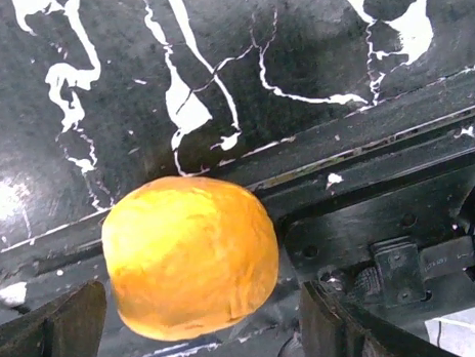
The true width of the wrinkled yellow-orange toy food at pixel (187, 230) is 5.7 cm.
